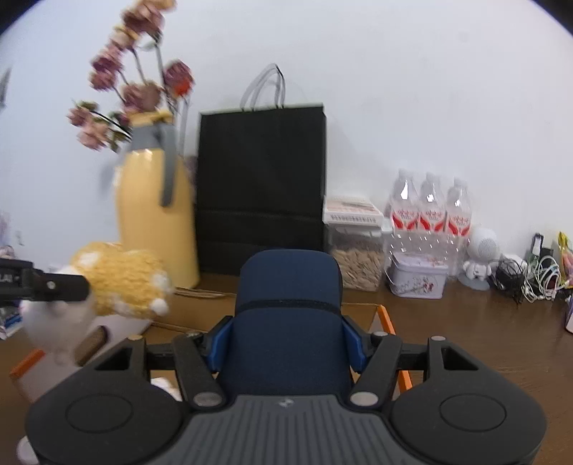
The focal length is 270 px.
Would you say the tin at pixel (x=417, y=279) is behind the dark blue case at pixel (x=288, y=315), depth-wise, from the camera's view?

yep

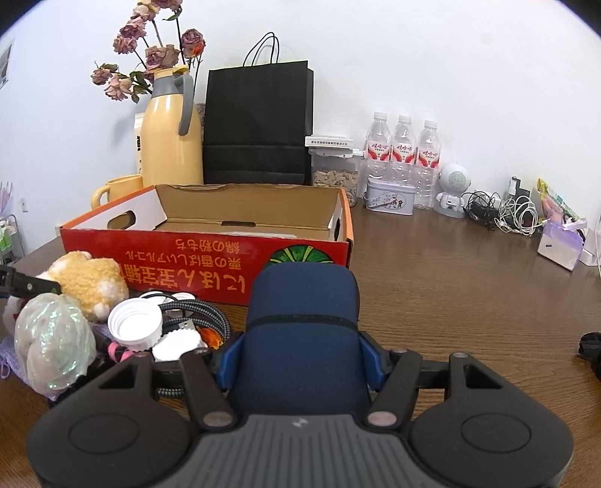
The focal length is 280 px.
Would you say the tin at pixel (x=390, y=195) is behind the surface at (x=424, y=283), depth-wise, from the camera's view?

yep

